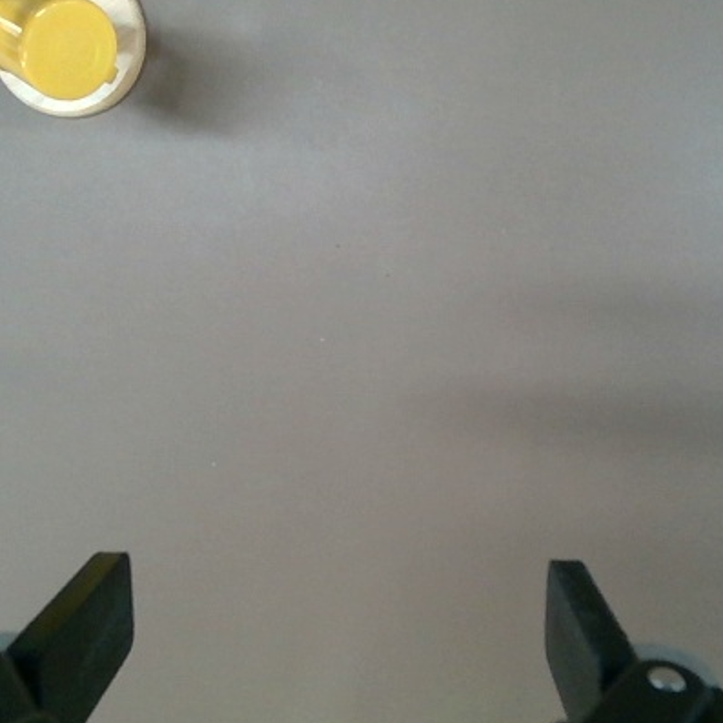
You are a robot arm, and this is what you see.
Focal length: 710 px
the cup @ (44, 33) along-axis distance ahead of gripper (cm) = 28.4
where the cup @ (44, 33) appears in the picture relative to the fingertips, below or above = above
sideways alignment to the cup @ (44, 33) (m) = left: 0.198
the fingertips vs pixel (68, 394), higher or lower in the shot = lower
